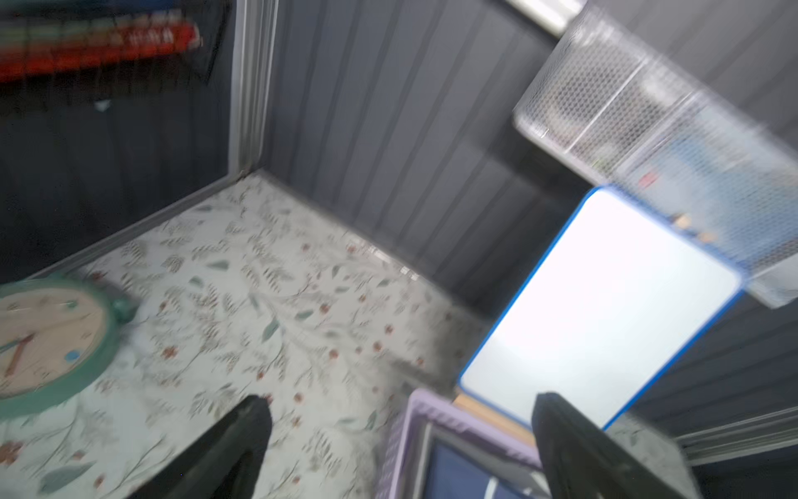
Which way is the shallow pale lilac basket seen at (425, 404), left or right of the gripper jaws? Right.
Given the gripper's current pointing direction, how far ahead of the fingertips is the shallow pale lilac basket seen at (425, 404)? 0.170 m.
